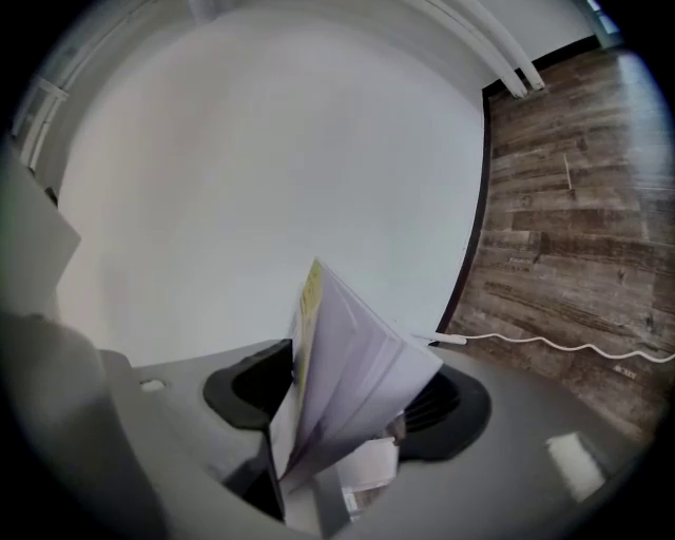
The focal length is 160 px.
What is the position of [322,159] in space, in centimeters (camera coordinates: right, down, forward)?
(-6.1, -33.5, 44.4)

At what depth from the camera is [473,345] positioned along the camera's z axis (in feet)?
1.665

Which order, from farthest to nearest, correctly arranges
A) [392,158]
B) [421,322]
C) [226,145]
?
[421,322], [392,158], [226,145]

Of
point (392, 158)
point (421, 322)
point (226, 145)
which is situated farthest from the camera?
point (421, 322)

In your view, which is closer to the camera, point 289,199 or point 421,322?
point 289,199

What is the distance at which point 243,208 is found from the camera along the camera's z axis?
0.419 m

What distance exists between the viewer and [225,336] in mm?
465

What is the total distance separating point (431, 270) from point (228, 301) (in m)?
0.749

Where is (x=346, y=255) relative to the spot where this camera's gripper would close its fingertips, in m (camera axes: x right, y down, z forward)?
(0.023, -0.088, 0.406)

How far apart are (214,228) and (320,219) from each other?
332mm

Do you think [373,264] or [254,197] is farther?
[373,264]

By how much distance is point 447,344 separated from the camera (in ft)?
1.966

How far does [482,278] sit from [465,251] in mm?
140

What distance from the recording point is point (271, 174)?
42.0 centimetres

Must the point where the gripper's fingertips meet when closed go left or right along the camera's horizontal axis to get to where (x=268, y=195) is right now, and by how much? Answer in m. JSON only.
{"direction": "left", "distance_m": 0.212}

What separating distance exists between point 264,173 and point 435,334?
848 mm

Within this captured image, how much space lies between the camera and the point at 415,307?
23.31 inches

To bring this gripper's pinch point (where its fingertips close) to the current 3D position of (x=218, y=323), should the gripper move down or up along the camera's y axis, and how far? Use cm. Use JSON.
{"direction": "down", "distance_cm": 14.3}

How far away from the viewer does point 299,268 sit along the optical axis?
48.7 centimetres

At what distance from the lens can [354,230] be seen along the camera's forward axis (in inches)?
19.86

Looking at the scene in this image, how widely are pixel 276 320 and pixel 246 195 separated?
409 mm

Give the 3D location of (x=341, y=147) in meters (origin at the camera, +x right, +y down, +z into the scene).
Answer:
(-0.002, -0.389, 0.448)

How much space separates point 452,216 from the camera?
0.577 m

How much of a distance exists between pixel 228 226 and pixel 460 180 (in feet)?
3.028

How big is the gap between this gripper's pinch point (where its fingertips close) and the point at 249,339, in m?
0.536

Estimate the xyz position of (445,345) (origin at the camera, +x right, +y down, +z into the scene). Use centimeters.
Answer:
(47.3, 36.0, 60.7)
